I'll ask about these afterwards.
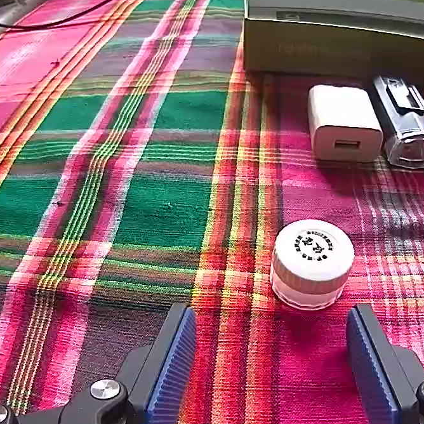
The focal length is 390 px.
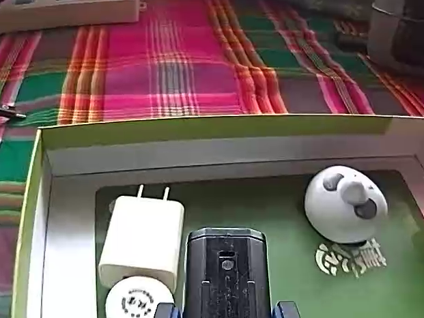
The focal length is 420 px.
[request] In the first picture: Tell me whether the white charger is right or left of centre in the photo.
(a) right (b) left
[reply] a
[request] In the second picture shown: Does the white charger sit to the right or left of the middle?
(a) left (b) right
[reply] a
